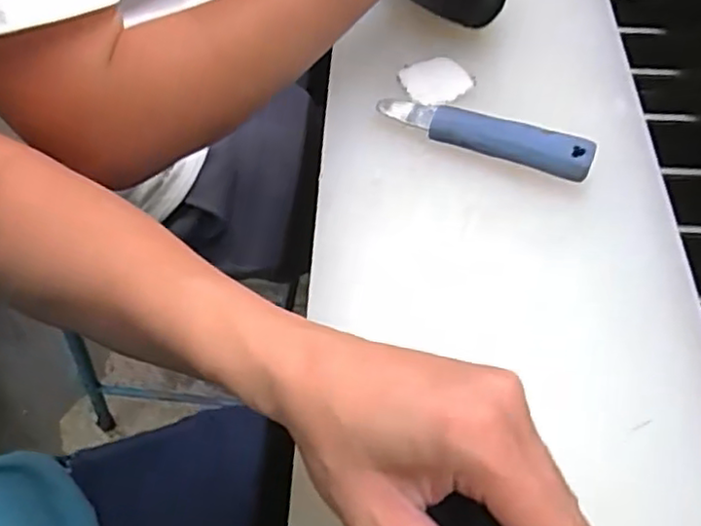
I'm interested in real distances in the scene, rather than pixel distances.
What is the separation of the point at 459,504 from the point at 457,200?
0.835 feet

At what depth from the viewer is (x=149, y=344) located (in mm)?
323

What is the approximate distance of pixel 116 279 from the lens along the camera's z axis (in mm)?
331

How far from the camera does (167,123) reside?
433 millimetres

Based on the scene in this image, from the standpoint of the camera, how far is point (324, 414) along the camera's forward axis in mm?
264

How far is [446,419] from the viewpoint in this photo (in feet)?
0.78

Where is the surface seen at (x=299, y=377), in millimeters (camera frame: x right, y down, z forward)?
(-21, 47, 275)

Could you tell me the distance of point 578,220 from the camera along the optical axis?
0.45 meters

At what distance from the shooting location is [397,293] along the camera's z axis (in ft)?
1.47

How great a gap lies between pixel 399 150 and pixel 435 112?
0.131 ft

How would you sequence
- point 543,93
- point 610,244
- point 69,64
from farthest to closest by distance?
point 543,93
point 610,244
point 69,64

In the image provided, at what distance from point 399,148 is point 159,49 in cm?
17.5

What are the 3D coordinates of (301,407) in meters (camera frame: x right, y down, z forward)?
(-0.020, 0.059, 0.271)

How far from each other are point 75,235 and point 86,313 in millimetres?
41

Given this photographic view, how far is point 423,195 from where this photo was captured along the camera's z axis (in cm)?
46.8

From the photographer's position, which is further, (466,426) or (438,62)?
(438,62)

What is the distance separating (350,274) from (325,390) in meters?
0.19

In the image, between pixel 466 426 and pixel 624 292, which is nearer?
pixel 466 426

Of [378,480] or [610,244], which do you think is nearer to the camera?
[378,480]

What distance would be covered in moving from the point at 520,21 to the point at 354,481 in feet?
1.47

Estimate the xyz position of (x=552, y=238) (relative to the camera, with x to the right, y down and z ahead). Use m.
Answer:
(0.136, -0.017, 0.447)

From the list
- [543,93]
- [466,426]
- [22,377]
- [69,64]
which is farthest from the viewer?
[22,377]

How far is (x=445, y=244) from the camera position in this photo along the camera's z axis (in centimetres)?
45.9
